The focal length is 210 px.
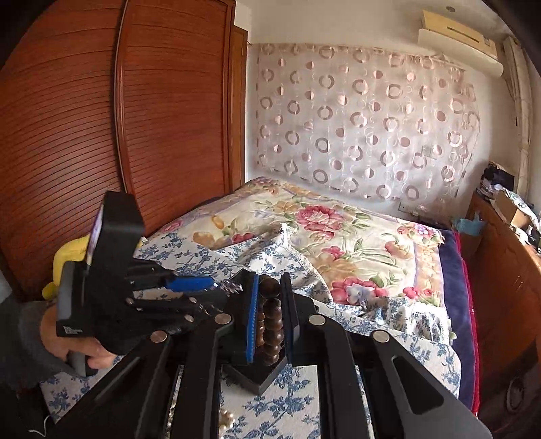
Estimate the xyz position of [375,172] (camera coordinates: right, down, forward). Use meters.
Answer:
(0.987, -0.517, 1.721)

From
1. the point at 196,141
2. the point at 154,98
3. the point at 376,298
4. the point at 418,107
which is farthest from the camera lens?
the point at 418,107

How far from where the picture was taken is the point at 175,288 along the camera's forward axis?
0.21 m

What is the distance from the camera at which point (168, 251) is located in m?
0.42

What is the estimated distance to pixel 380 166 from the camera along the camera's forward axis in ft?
5.49

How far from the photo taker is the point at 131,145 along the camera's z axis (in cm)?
71.1

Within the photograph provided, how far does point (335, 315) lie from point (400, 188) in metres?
1.83

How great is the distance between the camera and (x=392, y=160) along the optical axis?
158.3 cm

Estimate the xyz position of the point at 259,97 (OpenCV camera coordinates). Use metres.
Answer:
(-0.109, -1.397, 1.912)

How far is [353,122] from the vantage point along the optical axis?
5.280 feet

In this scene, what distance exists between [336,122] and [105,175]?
1.84 meters

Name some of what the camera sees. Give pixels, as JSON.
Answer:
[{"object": "dark wooden bead bracelet", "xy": [272, 314]}]

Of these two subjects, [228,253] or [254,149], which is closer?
[228,253]

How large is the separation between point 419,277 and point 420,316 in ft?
0.85

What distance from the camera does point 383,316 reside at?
0.50 meters

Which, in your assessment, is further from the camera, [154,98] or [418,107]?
[418,107]

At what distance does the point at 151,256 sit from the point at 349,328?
407 millimetres

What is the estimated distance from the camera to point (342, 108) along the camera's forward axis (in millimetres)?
1594
